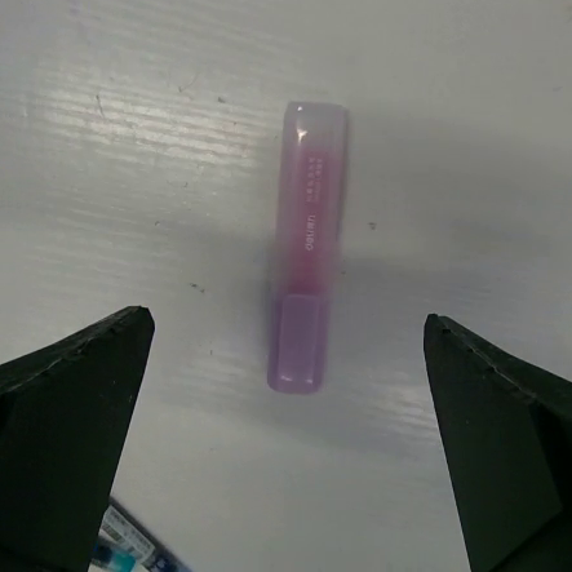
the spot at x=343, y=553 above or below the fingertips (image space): below
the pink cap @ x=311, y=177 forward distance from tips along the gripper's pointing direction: 7 cm
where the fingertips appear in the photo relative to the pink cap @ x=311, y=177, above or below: below
